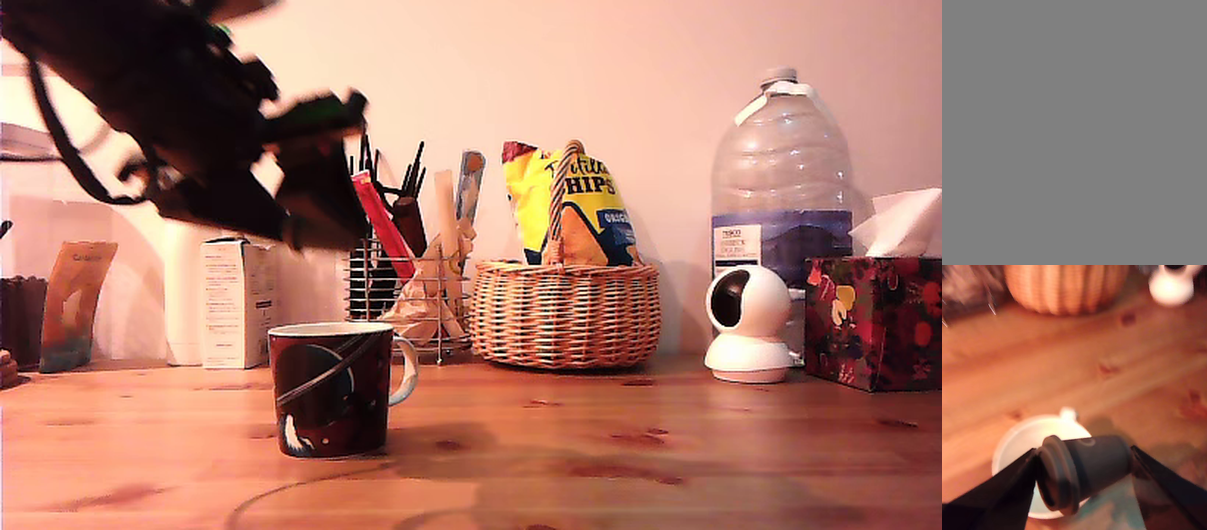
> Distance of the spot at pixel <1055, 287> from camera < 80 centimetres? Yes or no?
Yes.
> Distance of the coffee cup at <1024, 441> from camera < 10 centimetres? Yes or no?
No.
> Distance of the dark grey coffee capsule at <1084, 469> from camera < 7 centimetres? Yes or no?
No.
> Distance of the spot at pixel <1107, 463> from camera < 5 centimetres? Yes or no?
No.
